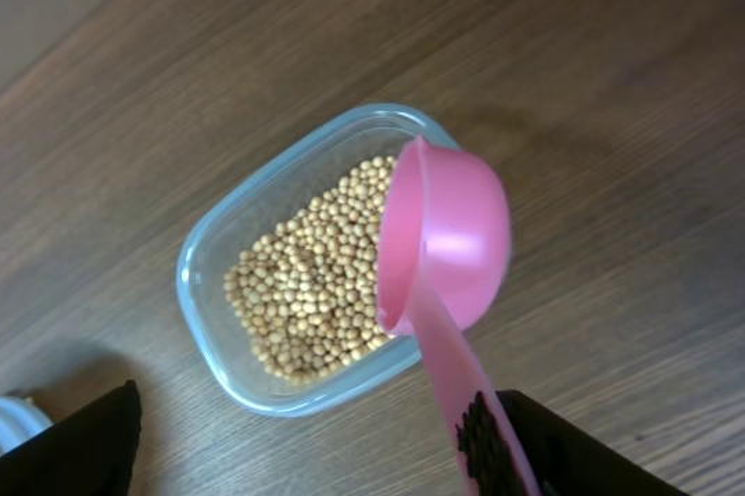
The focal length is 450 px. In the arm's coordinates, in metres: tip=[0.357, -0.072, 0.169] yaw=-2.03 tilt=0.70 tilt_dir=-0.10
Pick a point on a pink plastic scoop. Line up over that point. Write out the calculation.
Pink plastic scoop: pixel (444, 240)
Where the gripper would land: (391, 378)
Offset right in the picture: about 0.026 m
Offset up in the picture: about 0.053 m
Picture right, in the arm's axes = (cos(yaw), sin(yaw)) = (cos(-2.03), sin(-2.03)) = (-0.443, -0.896)
Picture up, in the arm's axes = (-sin(yaw), cos(yaw)) = (0.896, -0.443)
Move = offset right * picture right + offset up * picture up = 0.026 * (-0.443, -0.896) + 0.053 * (0.896, -0.443) = (0.036, -0.047) m
Goal = tip + move = (0.357, -0.072) + (0.036, -0.047) = (0.393, -0.119) m
Distance to move = sqrt(0.036^2 + (-0.047)^2) = 0.059 m
Already lined up (within 0.02 m)? 0.059 >= 0.02, so no
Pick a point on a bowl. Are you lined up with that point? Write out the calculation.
Bowl: pixel (371, 130)
Where the gripper would land: (391, 378)
Offset right in the picture: about -0.008 m
Offset up in the picture: about 0.122 m
Picture right, in the arm's axes = (cos(yaw), sin(yaw)) = (cos(-2.03), sin(-2.03)) = (-0.443, -0.896)
Picture up, in the arm's axes = (-sin(yaw), cos(yaw)) = (0.896, -0.443)
Move = offset right * picture right + offset up * picture up = -0.008 * (-0.443, -0.896) + 0.122 * (0.896, -0.443) = (0.113, -0.047) m
Goal = tip + move = (0.357, -0.072) + (0.113, -0.047) = (0.470, -0.119) m
Distance to move = sqrt(0.113^2 + (-0.047)^2) = 0.122 m
Lined up (within 0.02 m)? 0.122 >= 0.02, so no
